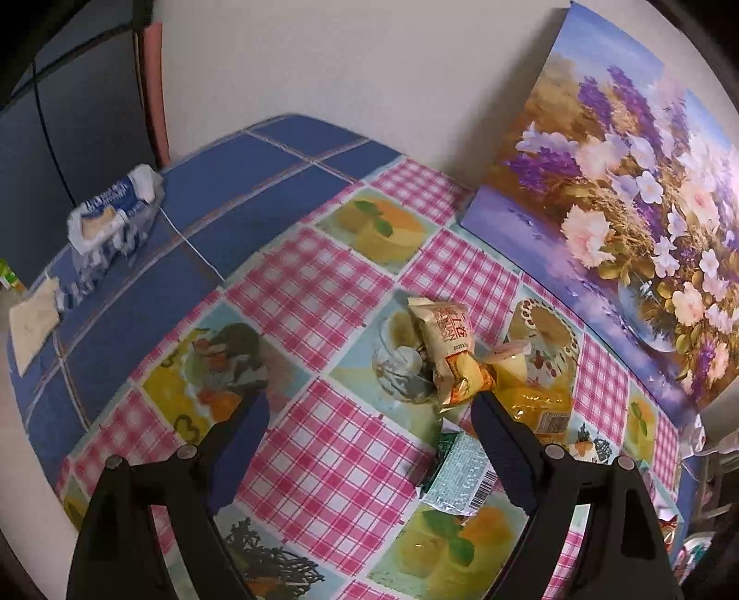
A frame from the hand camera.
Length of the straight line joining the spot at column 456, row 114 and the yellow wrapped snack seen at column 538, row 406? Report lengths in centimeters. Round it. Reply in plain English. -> Straight-line distance, the spot at column 456, row 114 to the yellow wrapped snack seen at column 538, row 406: 42 centimetres.
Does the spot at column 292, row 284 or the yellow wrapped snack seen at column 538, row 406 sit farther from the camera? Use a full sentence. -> Of the spot at column 292, row 284 and the yellow wrapped snack seen at column 538, row 406, the one farther from the camera is the spot at column 292, row 284.
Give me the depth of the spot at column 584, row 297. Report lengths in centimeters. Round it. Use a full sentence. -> From the lens, the spot at column 584, row 297 is about 30 centimetres away.
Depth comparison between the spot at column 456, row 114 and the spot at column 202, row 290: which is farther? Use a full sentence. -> In terms of distance to the camera, between the spot at column 456, row 114 and the spot at column 202, row 290 the larger belongs to the spot at column 456, row 114.
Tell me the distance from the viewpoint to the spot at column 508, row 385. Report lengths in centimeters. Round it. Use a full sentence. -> The camera is separated from the spot at column 508, row 385 by 21 centimetres.
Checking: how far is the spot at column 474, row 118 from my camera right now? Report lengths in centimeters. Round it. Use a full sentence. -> The spot at column 474, row 118 sits 33 centimetres from the camera.
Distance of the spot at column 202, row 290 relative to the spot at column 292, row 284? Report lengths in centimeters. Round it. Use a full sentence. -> distance from the spot at column 292, row 284 to the spot at column 202, row 290 is roughly 9 centimetres
